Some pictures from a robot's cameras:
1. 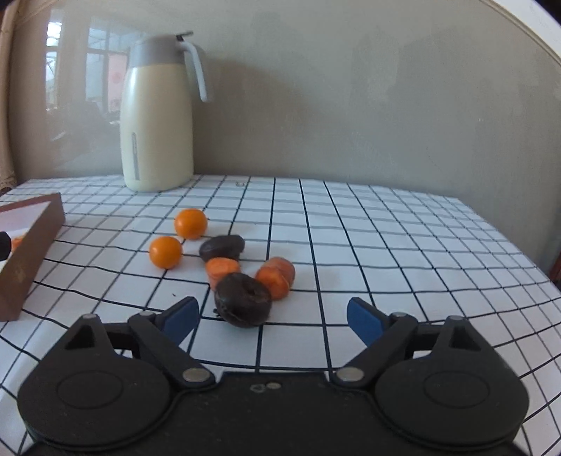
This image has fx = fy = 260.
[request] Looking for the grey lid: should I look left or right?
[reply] Left
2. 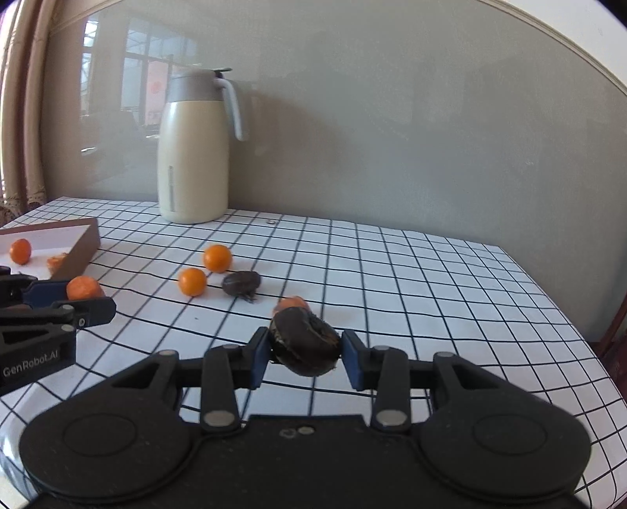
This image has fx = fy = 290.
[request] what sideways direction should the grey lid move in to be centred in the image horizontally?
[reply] Right
